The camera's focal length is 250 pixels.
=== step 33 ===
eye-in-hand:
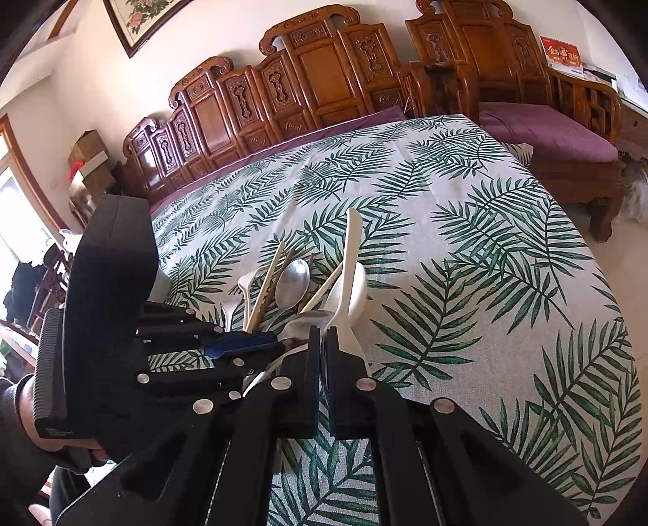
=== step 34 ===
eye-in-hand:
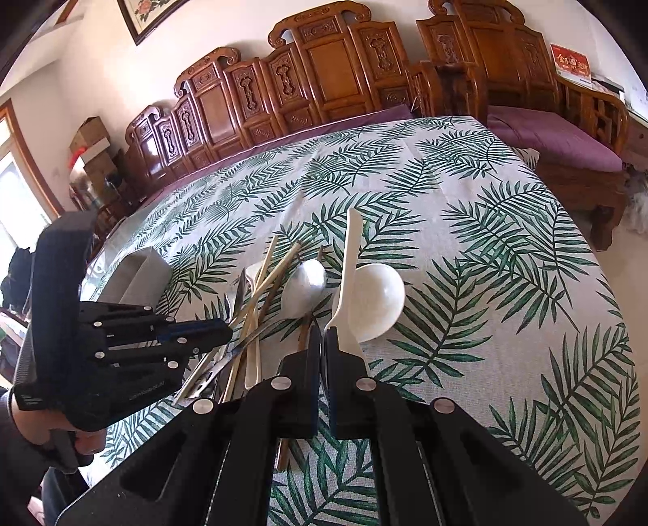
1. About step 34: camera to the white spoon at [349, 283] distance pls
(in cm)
15.4cm, roughly.
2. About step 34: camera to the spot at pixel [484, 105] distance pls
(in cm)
Maybe 43.3cm.
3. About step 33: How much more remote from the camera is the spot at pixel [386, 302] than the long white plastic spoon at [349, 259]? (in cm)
About 3.2cm.
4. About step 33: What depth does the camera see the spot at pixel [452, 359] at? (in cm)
The spot at pixel [452, 359] sits about 14.3cm away.
